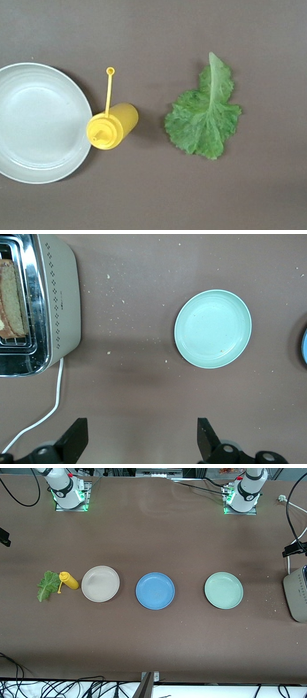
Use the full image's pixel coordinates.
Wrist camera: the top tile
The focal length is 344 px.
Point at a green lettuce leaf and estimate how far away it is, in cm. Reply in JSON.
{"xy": [205, 112], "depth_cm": 55.1}
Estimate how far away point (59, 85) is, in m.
0.553
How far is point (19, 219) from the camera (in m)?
0.599
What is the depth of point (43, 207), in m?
0.596
